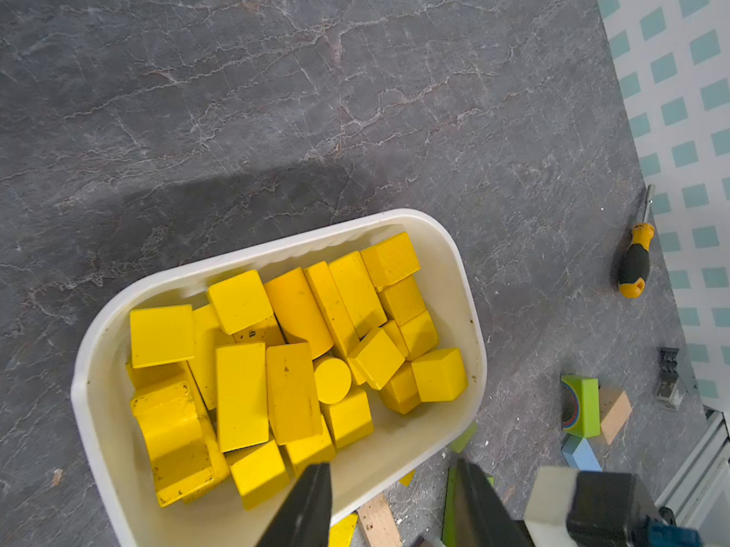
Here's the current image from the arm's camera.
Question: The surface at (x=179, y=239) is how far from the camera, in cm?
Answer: 26.8

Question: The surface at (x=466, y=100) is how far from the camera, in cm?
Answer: 39.6

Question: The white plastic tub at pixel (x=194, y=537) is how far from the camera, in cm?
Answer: 22.9

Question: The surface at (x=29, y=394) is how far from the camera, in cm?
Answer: 22.9

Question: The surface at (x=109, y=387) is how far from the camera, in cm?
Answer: 21.2

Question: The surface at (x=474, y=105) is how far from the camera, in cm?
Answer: 40.0

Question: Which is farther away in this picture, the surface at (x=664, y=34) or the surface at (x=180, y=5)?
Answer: surface at (x=664, y=34)

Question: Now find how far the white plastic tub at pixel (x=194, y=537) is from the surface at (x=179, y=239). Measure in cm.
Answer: 17.3

